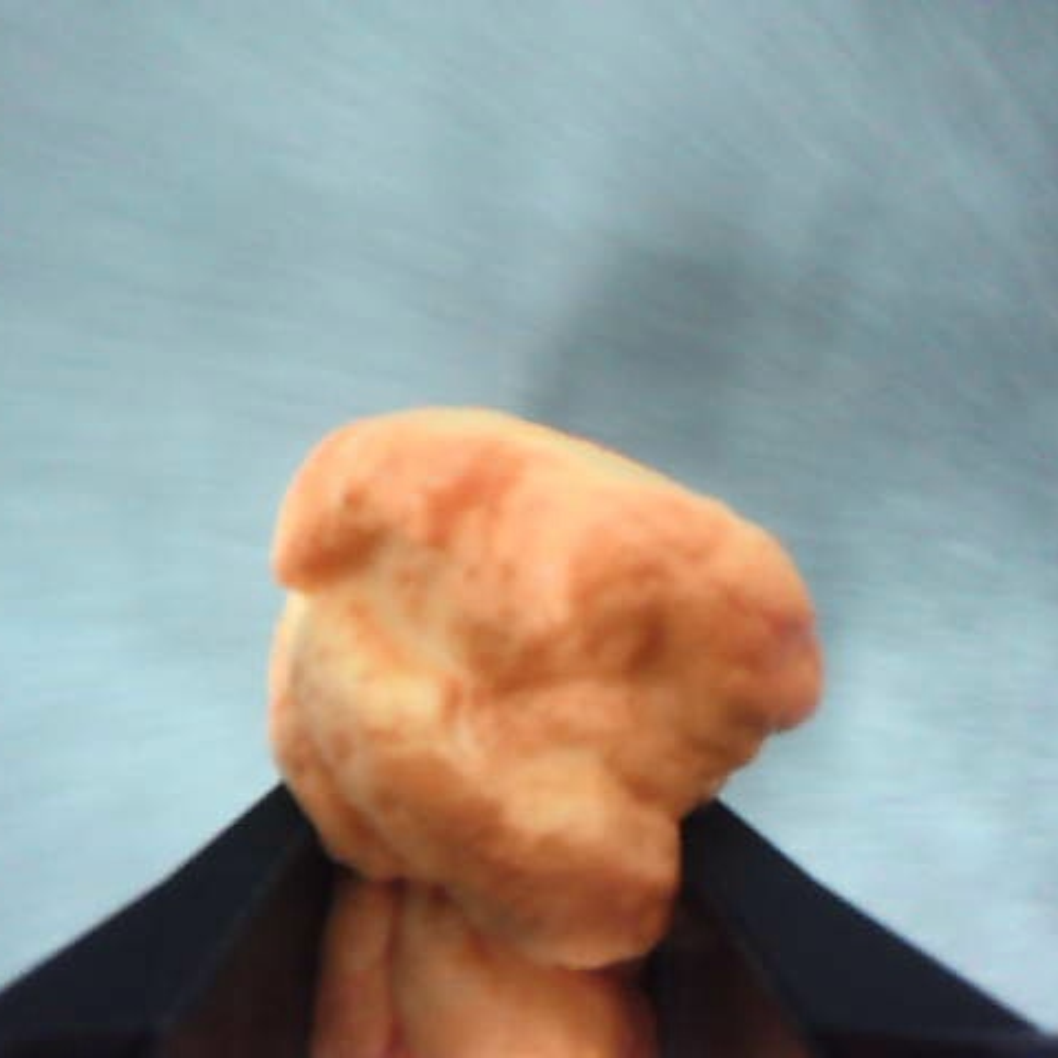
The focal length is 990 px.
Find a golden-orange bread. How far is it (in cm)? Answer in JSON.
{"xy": [530, 686], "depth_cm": 7.9}
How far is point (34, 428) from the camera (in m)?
0.190
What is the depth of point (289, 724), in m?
0.088
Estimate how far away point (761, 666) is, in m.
0.081
